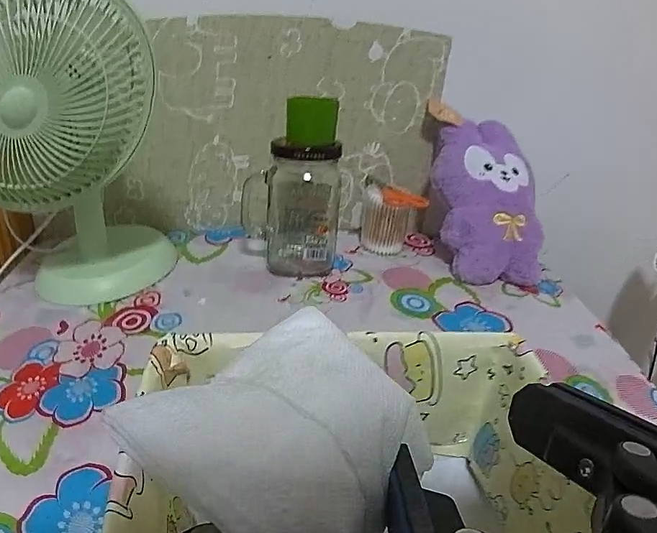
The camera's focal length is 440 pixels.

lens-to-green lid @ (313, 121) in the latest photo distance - 16.4 inches
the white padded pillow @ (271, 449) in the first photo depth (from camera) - 3.4 inches
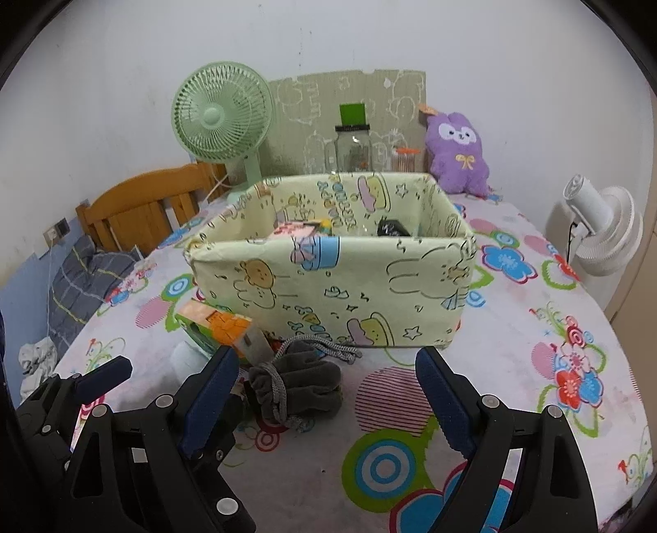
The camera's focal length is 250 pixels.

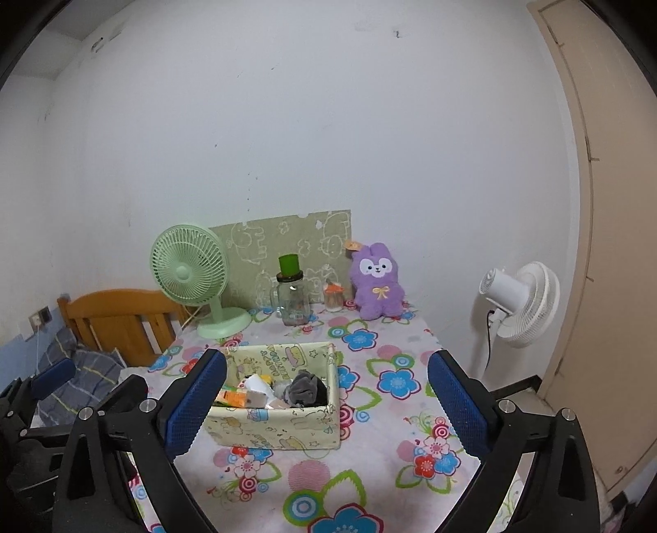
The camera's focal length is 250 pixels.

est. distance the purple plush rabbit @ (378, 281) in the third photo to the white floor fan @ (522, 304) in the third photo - 18.5 inches
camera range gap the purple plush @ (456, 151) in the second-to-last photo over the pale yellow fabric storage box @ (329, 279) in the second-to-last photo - 10.7 inches
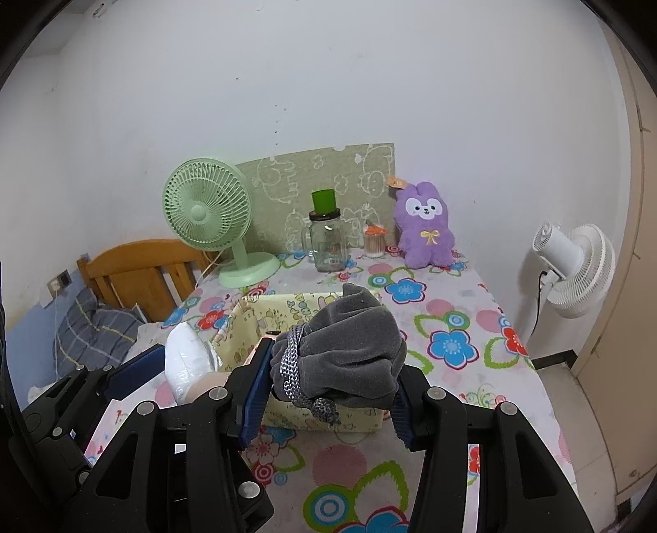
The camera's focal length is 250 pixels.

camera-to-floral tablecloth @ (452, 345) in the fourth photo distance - 13.5 inches
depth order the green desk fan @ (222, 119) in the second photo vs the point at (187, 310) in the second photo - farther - the green desk fan @ (222, 119) in the second photo
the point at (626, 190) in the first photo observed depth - 24.9 inches
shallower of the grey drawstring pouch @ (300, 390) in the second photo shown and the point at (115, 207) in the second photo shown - the grey drawstring pouch @ (300, 390) in the second photo shown
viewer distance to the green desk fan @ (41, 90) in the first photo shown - 10.6 inches
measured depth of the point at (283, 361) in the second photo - 6.2 inches
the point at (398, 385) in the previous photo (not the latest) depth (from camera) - 16.5 inches
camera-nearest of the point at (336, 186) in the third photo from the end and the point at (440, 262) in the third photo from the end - the point at (440, 262) in the third photo from the end
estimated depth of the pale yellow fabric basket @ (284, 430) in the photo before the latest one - 11.2 inches
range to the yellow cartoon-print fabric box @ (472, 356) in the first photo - 8.9 inches
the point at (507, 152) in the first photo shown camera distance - 20.5 inches
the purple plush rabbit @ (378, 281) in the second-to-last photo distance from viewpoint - 26.1 inches
